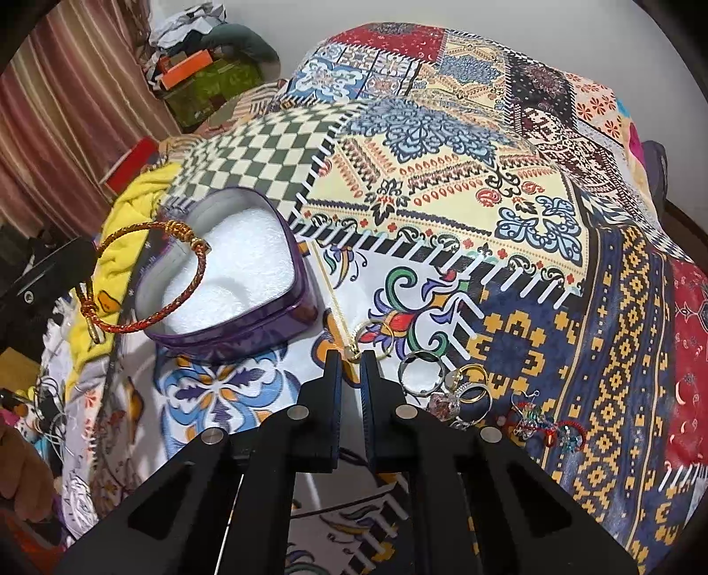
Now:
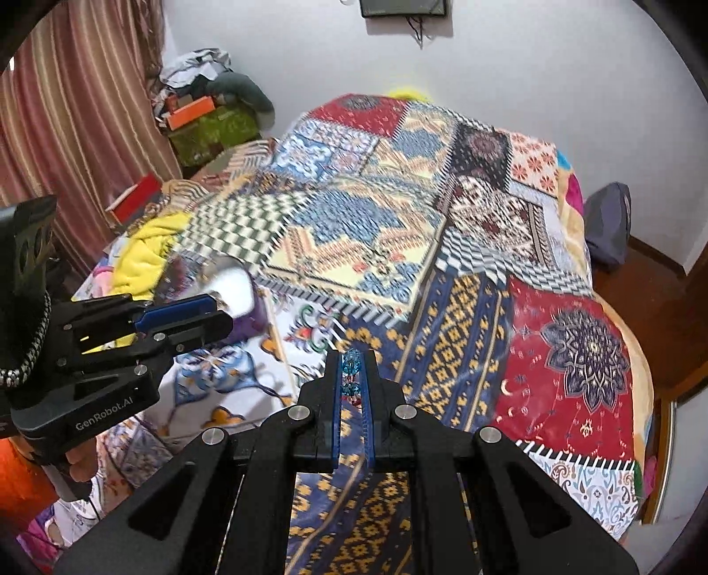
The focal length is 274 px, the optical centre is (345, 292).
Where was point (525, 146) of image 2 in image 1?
[584, 86]
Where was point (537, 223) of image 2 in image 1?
[613, 170]
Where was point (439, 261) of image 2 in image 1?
[584, 201]
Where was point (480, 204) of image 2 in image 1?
[554, 140]
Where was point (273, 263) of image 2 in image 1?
[320, 196]
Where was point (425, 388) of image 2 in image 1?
[597, 405]
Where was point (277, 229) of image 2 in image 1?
[319, 144]
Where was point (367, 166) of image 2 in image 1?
[413, 91]
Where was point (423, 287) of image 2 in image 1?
[591, 238]
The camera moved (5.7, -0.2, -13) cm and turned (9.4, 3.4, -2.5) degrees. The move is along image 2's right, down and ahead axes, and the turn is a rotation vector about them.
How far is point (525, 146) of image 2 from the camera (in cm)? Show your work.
In image 1: (584, 86)
Lens distortion: too large to triangulate
Estimated depth ≈ 49.2 cm
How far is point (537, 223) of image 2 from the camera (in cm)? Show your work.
In image 1: (613, 170)
Lens distortion: too large to triangulate
Estimated depth ≈ 43.2 cm
